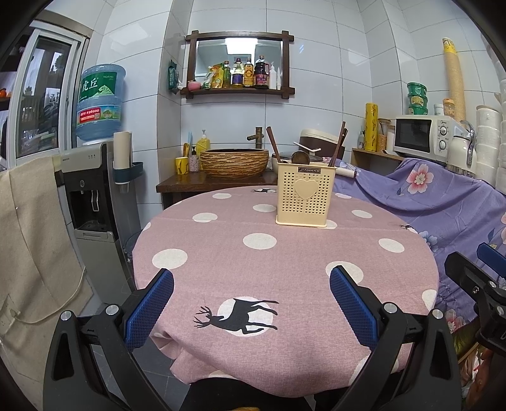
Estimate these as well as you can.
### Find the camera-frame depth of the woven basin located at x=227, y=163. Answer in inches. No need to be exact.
36 inches

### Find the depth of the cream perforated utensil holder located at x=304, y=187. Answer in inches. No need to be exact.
17 inches

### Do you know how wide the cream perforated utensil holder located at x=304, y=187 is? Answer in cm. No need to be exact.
13 centimetres

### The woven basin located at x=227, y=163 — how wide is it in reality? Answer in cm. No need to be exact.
14 centimetres

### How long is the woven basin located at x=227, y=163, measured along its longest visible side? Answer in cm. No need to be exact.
34 centimetres

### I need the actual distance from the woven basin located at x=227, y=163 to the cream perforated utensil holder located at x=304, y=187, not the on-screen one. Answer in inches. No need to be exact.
22 inches

